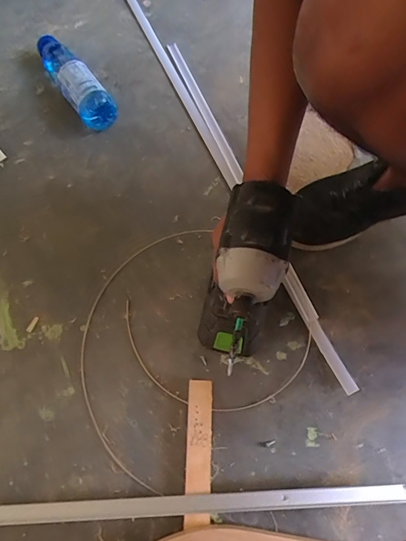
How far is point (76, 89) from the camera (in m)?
0.617
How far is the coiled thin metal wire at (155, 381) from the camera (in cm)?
50.5
